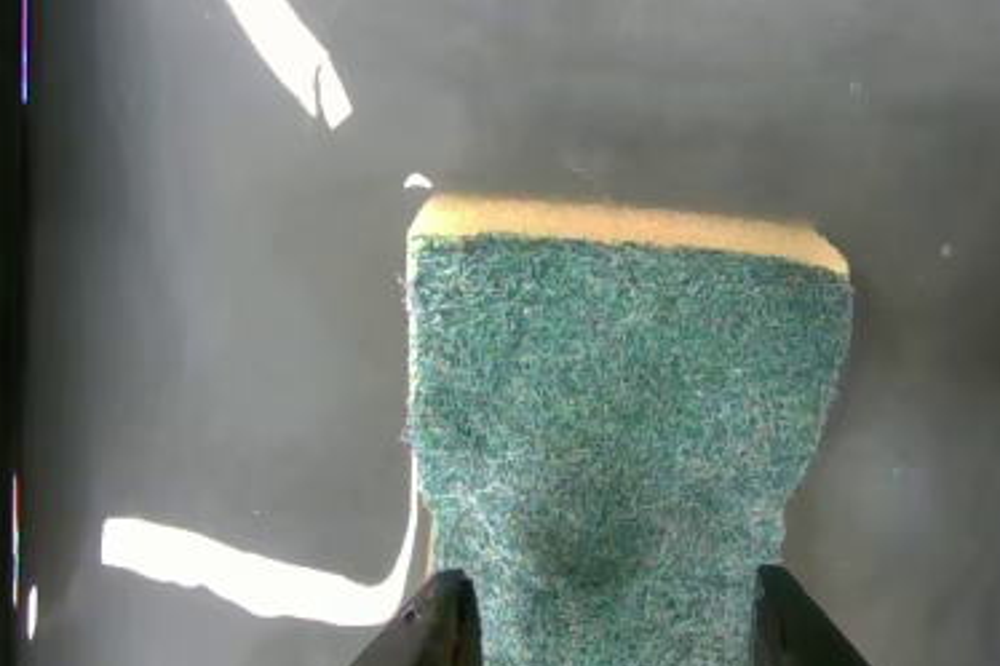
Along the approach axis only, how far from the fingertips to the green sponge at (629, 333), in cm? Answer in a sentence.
In the gripper's forward direction, the gap from the tips to the green sponge at (629, 333) measures 2 cm.
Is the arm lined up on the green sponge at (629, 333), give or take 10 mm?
No
